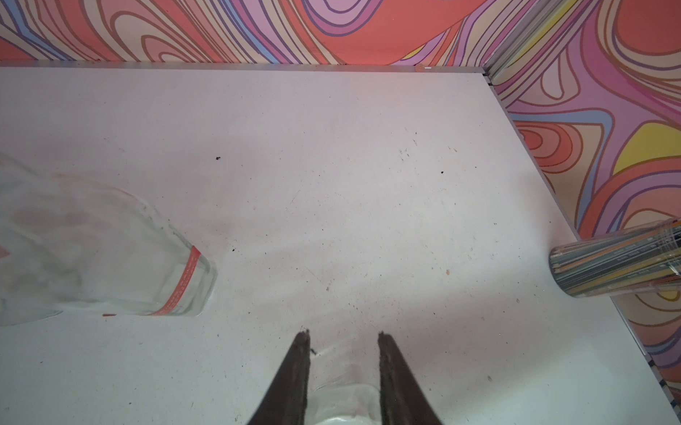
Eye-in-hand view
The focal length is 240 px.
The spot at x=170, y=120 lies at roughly 339 millimeters from the camera.
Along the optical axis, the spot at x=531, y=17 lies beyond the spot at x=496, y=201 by 80 millimeters.
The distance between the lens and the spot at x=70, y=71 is 323 millimeters.
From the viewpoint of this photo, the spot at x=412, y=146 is 444 millimeters away.
